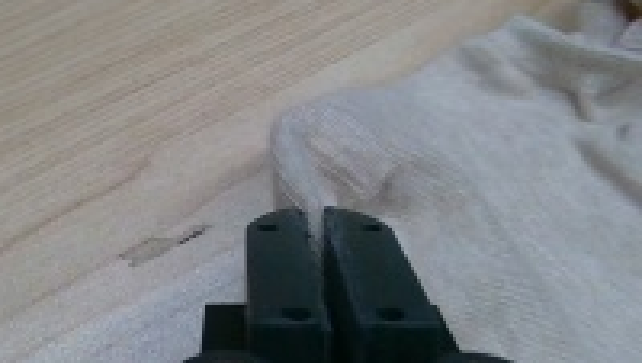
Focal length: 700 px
Checking: how far is pixel 14,56 from my camera right now? Reply in plain English.
Relative to the camera, pixel 14,56 sits at a depth of 16.3 cm.
Pixel 544,309 and pixel 357,65: which one is nearer to the camera? Reply in plain English.
Between pixel 544,309 and pixel 357,65, the lens is nearest to pixel 544,309.
How far away does pixel 152,239 sit from the point where this was shot? Reply in plain English.
From the viewpoint of this photo, pixel 152,239 is 13.9 cm away.
Estimate the distance from the camera to pixel 184,136. Reply in plain English.
Relative to the camera, pixel 184,136 sits at a depth of 15.6 cm.
